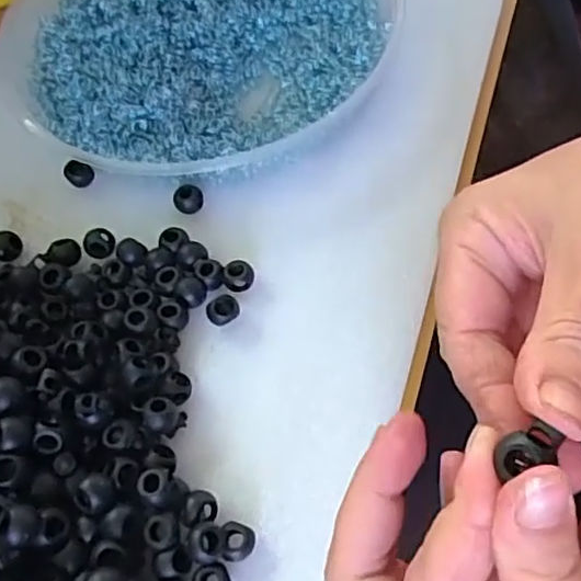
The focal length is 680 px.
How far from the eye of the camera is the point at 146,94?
394mm

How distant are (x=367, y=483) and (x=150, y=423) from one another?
0.14m

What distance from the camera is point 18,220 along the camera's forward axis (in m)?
0.40

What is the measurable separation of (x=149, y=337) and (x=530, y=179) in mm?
201

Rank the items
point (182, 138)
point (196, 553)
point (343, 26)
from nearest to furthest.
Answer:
1. point (196, 553)
2. point (182, 138)
3. point (343, 26)

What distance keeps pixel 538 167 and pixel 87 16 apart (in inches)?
12.99

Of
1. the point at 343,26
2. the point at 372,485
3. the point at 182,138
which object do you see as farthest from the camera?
the point at 343,26

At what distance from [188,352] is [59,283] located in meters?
0.08

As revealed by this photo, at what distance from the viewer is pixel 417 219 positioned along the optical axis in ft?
1.23

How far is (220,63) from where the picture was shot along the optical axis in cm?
42.1

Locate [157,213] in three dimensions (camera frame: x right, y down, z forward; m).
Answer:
(-0.073, -0.043, 0.382)

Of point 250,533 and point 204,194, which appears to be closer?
point 250,533

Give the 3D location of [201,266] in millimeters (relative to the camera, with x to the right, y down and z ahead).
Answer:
(-45, -12, 348)

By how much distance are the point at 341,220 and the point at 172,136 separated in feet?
0.34

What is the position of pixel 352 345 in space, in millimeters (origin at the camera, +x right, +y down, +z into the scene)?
(31, 27, 328)

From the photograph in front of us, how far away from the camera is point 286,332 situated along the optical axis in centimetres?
33.6

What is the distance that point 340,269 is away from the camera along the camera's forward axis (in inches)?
13.99

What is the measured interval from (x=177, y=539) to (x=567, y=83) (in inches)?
52.23

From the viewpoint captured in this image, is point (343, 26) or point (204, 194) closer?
point (204, 194)

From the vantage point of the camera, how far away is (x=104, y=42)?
16.40 inches

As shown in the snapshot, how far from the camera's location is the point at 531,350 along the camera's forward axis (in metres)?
0.18

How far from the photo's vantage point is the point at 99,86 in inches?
15.83
